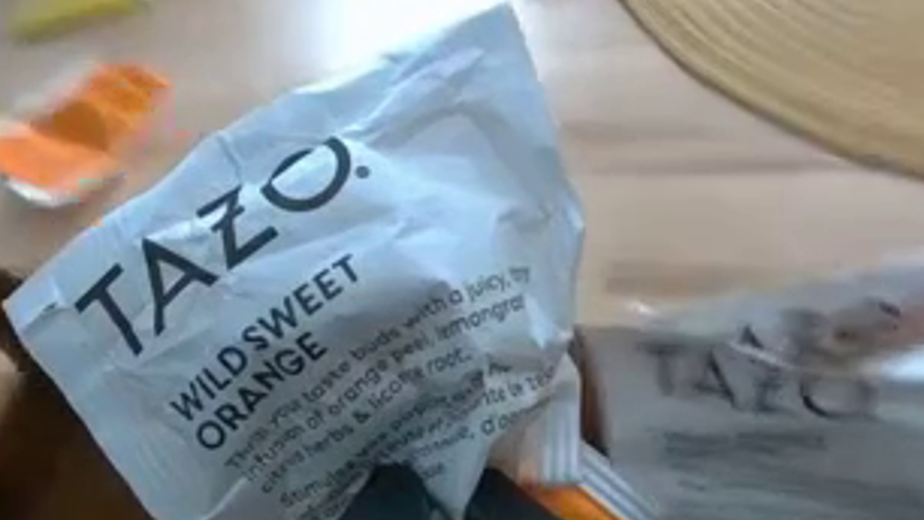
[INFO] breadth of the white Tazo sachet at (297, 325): 40 mm
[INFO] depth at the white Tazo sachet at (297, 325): 100 mm
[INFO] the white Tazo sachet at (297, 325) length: 59 mm
